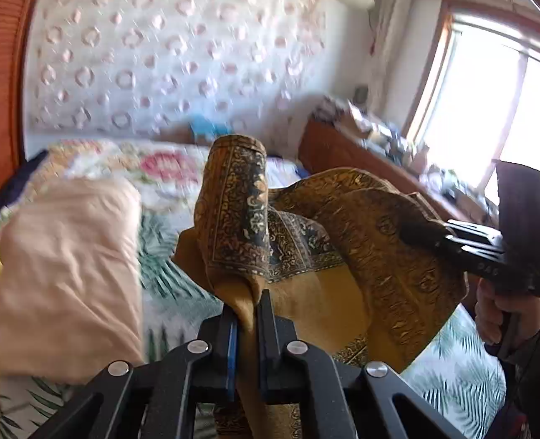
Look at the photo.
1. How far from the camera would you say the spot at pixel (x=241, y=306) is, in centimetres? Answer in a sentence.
The distance between the lens and the spot at pixel (x=241, y=306) is 9.4 cm.
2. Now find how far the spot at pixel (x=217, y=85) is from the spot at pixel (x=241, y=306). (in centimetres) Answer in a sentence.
As the crow flies, the spot at pixel (x=241, y=306) to the spot at pixel (x=217, y=85) is 198.9 cm.
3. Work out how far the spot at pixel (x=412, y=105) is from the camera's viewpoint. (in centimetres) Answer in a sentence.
The camera sees the spot at pixel (x=412, y=105) at a depth of 170.1 cm.
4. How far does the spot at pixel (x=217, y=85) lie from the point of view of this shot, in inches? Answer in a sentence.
Seen from the camera, the spot at pixel (x=217, y=85) lies at a depth of 68.6 in.
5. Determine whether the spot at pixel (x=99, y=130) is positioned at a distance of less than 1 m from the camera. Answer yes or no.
no
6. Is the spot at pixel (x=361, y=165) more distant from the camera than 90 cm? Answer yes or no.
yes
